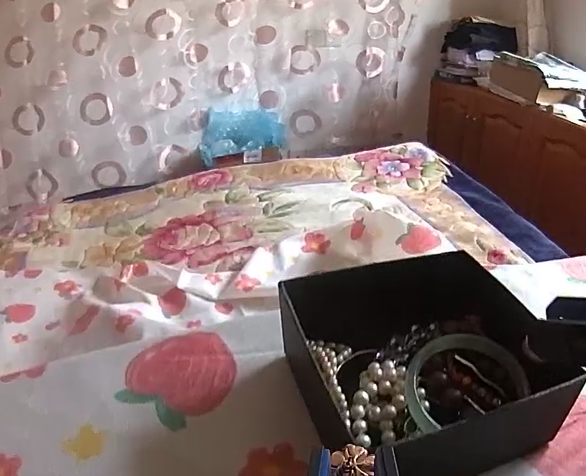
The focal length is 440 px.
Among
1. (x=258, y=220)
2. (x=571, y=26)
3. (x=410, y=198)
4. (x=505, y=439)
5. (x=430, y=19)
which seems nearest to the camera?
(x=505, y=439)

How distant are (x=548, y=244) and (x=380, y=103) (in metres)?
1.36

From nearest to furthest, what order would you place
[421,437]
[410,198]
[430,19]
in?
1. [421,437]
2. [410,198]
3. [430,19]

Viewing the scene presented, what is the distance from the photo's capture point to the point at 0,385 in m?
0.27

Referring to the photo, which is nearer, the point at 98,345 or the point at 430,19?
the point at 98,345

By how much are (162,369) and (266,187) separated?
3.422 ft

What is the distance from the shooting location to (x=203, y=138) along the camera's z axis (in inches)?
79.45

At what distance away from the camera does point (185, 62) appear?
1843mm

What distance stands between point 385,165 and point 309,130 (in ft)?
2.66

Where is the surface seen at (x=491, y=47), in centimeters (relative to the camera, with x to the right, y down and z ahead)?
(89.9, -98.8, 187.0)

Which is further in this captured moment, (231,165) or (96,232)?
(231,165)

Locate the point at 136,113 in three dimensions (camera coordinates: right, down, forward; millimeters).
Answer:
(-702, -587, 1859)

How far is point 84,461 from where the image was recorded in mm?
212

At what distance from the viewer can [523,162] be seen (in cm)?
162.8

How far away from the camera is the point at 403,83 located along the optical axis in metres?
2.12

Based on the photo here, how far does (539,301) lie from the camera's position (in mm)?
321

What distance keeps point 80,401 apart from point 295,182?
1.10 meters

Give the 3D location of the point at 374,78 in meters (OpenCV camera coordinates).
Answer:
(0.366, -0.802, 2.059)

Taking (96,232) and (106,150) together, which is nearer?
(96,232)

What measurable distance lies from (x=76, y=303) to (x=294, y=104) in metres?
1.52

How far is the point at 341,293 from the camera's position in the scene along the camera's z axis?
0.27 m

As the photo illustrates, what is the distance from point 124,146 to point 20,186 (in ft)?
1.76

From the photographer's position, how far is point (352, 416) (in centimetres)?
20.8
